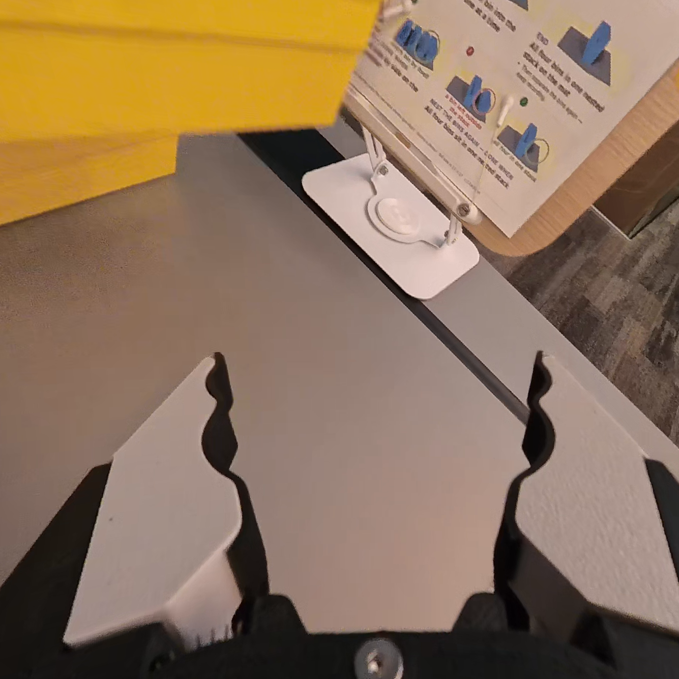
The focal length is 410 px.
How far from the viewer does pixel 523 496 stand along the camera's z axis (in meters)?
0.071

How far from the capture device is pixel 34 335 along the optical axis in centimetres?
34.9

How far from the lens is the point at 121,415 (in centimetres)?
33.3

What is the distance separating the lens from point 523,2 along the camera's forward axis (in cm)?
33.4

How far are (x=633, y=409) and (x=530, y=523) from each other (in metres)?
0.585

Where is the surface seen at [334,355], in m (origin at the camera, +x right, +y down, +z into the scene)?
(-0.001, 0.021, 0.420)

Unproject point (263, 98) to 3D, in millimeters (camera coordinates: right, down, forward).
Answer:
(-39, -132, 254)

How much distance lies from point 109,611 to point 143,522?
1.6 cm

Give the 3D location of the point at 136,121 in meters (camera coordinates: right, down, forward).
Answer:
(-0.098, -0.105, 0.231)

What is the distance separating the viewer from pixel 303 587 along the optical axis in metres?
0.296

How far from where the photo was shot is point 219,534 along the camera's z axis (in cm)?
7.0

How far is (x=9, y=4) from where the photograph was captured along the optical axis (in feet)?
0.564

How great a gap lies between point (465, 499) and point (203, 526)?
1.166 ft

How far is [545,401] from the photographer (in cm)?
9.6

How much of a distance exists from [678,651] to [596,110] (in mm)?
386

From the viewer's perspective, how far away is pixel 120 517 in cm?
7.5
